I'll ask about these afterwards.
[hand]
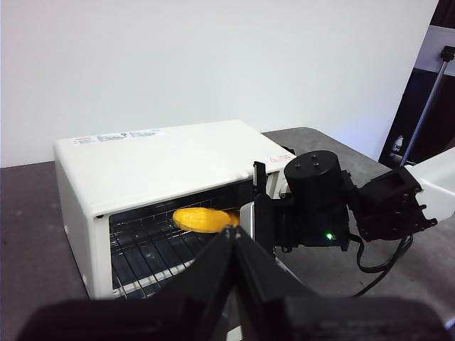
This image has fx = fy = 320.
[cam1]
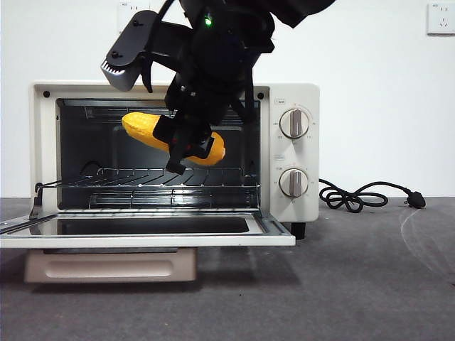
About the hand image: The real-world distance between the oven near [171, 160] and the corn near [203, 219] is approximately 104 mm.
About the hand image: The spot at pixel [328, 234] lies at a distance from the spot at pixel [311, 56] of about 838 mm.
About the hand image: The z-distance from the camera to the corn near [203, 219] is 457 mm.
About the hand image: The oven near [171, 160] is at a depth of 488 mm.
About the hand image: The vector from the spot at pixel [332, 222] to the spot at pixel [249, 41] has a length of 696 mm.
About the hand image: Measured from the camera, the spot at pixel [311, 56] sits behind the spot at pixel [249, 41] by 149 mm.
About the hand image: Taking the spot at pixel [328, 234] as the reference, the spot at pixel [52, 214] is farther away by 268 mm.
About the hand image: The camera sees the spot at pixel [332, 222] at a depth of 370 mm.
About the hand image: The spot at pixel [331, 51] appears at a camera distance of 1100 mm.
